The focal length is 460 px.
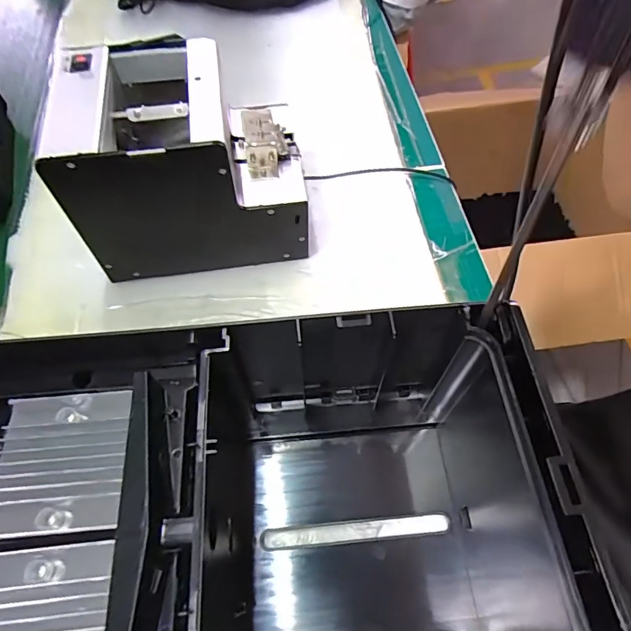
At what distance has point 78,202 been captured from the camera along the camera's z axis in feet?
1.078

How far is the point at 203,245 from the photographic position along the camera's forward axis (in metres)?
0.387

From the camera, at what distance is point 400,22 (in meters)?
1.095

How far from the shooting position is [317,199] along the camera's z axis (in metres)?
0.464

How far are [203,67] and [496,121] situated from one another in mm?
891

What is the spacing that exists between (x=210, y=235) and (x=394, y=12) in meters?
0.980

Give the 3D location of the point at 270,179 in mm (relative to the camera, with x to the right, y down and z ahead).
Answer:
(-38, -114, 382)

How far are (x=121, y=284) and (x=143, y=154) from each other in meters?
0.147

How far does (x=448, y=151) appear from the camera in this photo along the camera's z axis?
111.3cm

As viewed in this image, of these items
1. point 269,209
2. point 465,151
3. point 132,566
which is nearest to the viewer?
point 132,566

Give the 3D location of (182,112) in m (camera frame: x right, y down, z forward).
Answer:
(-0.100, -0.152, 0.341)

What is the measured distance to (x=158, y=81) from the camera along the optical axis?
0.378m

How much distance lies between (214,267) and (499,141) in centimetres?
94.1

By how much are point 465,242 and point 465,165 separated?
809mm

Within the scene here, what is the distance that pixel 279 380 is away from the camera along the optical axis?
1.119ft

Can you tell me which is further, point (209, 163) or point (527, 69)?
point (527, 69)

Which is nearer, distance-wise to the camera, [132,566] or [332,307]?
[132,566]

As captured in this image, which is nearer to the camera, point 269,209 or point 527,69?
point 269,209

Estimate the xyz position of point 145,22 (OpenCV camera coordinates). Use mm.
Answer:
(-236, -407, 636)

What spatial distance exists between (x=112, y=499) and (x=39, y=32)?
73.5 cm

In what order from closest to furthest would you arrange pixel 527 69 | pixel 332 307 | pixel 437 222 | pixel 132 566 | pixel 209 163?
1. pixel 132 566
2. pixel 209 163
3. pixel 332 307
4. pixel 437 222
5. pixel 527 69

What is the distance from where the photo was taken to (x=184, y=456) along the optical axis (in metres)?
0.244

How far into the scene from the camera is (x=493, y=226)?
4.310 ft
